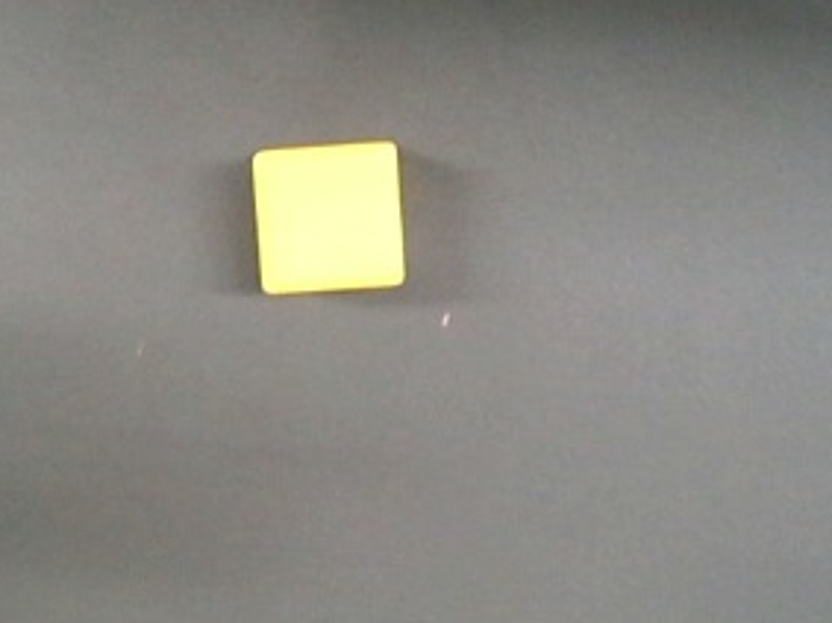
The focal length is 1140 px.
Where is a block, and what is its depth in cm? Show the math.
Location: (327, 198)
Endpoints: (324, 144), (334, 288)
Apparent span = sqrt((334 - 324)^2 + (288 - 144)^2) = 144 px
Actual span ≈ 5.1 cm
Depth = focal length * actual span / apparent span = 1140 * 5.1 / 144 = 40.4 cm
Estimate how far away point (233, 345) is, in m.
0.457
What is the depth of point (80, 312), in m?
0.458
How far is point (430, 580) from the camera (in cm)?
46.8
